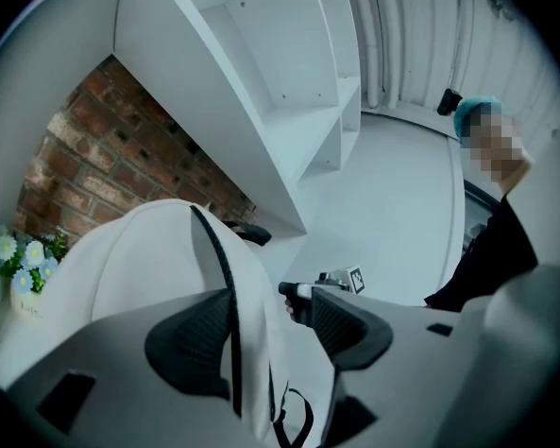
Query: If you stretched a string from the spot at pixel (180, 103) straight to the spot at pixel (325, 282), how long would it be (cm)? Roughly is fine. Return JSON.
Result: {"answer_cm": 46}
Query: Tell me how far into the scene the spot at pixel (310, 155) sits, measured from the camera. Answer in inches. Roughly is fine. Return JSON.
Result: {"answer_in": 12}
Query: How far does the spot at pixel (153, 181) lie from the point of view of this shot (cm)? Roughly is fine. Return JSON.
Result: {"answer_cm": 30}
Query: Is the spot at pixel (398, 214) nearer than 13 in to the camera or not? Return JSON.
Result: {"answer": false}
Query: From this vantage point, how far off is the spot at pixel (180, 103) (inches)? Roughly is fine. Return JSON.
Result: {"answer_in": 7}
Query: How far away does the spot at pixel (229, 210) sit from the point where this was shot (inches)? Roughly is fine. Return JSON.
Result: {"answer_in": 22}
